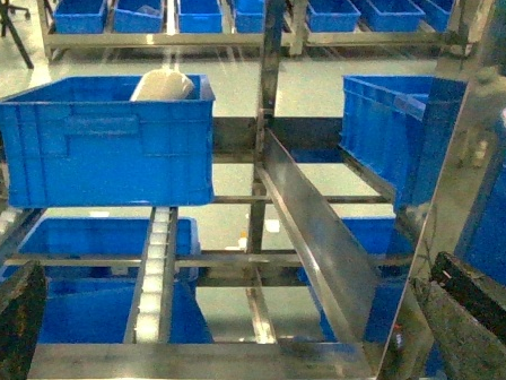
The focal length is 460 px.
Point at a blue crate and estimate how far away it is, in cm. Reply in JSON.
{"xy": [84, 146], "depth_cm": 65.7}
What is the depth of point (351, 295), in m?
0.48
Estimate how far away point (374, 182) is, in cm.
90.2
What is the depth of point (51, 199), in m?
0.69
